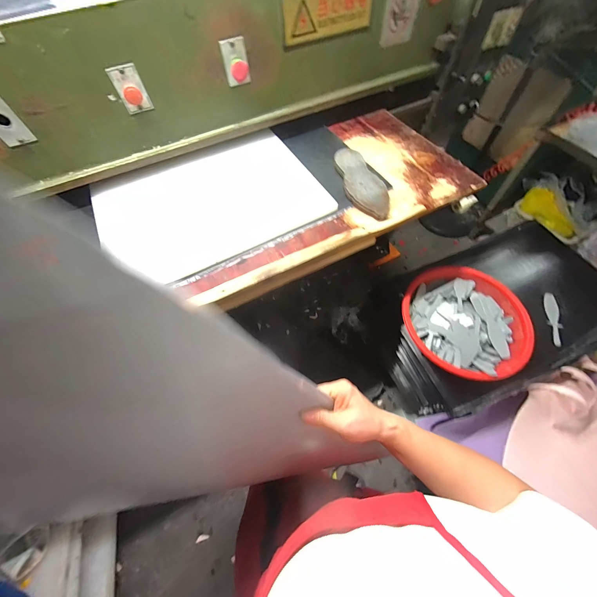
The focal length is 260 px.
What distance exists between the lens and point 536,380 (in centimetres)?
91.5

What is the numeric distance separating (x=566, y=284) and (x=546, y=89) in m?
0.816

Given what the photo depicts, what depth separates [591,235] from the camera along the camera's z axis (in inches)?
49.43

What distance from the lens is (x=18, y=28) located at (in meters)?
0.470

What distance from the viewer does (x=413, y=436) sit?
1.089ft

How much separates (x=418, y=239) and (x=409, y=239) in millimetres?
56

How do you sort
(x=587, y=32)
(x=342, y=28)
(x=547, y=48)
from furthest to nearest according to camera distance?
(x=547, y=48)
(x=587, y=32)
(x=342, y=28)

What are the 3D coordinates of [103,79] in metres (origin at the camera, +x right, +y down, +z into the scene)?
(-0.438, -0.492, 0.574)

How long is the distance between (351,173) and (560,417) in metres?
1.138

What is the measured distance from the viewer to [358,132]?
2.828ft

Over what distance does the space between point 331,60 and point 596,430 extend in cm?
152.3

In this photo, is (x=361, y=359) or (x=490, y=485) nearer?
(x=490, y=485)

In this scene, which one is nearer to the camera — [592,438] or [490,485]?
[490,485]

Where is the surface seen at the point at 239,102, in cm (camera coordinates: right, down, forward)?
(-16.7, -55.6, 72.4)

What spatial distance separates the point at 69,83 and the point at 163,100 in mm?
186

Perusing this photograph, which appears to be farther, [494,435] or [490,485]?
[494,435]

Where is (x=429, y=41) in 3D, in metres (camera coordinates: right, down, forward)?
(0.413, -0.808, 0.804)

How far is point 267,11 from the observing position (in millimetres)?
602

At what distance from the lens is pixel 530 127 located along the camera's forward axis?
1.224 m

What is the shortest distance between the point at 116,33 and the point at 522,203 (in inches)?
70.16

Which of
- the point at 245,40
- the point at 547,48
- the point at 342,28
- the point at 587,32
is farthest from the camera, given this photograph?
the point at 547,48

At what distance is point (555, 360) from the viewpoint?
92.3 centimetres

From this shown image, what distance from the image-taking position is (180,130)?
0.717 m
